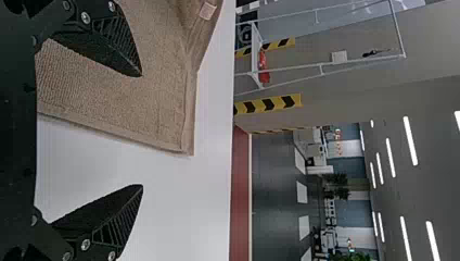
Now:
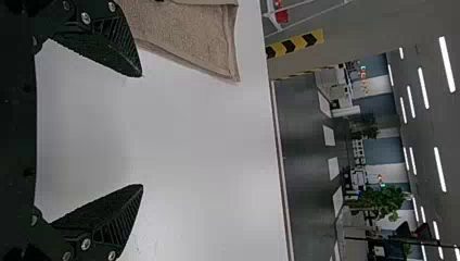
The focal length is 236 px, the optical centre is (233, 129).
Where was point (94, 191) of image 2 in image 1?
out of view
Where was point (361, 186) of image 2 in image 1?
[331, 249]
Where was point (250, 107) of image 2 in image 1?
[202, 182]
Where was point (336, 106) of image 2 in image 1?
[311, 163]
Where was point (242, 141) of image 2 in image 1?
[184, 224]
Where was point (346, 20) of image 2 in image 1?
[322, 89]
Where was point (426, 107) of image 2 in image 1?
[393, 175]
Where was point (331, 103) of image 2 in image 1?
[306, 160]
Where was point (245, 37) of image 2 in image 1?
[210, 106]
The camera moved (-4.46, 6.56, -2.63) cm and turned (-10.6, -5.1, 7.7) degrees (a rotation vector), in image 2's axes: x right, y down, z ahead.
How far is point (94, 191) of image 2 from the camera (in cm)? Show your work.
In image 1: out of view, so can't triangulate
Depth: about 19.9 cm
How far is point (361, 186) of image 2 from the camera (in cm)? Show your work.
In image 1: (331, 249)
Lens distortion: small
Without the rotation = (331, 249) rotated by (10.6, 5.1, -7.7) degrees = (361, 187)
Disparity in y = 187 - 186 = 1 px, too small to triangulate
Depth: about 818.9 cm
